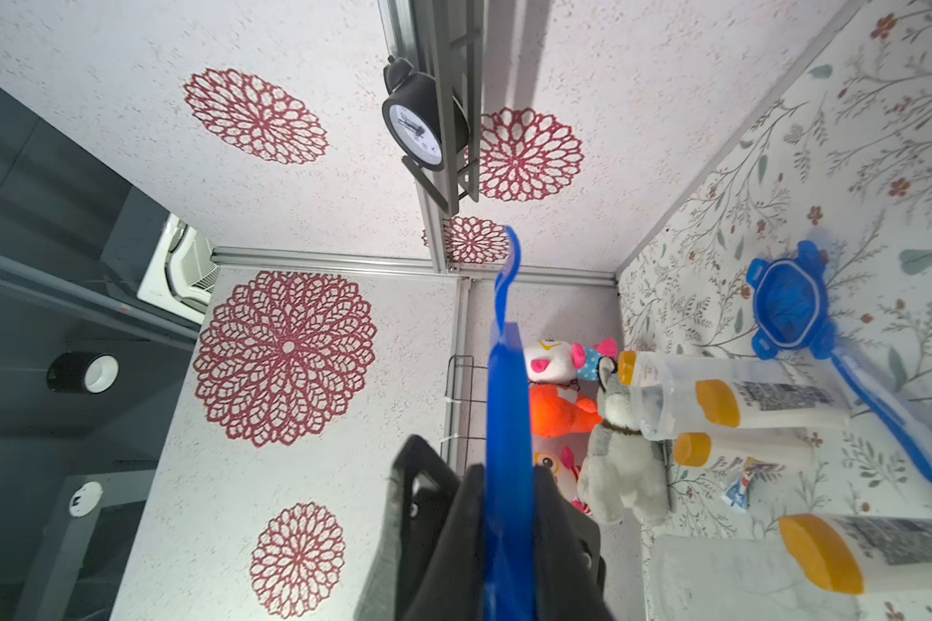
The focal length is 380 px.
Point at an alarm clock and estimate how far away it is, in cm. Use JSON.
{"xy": [412, 119], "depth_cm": 38.2}
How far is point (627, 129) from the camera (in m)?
0.54
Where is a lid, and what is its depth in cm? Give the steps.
Pixel: (819, 551)
Edges: (802, 569), (843, 540)
Apparent size = √((843 − 802)² + (569 − 540)²) = 50 px
Actual size ≈ 2.8 cm
Depth = focal length × actual size ÷ apparent size = 380 × 2.8 ÷ 50 = 21.3 cm
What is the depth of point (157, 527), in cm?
72.4
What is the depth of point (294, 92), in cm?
48.2
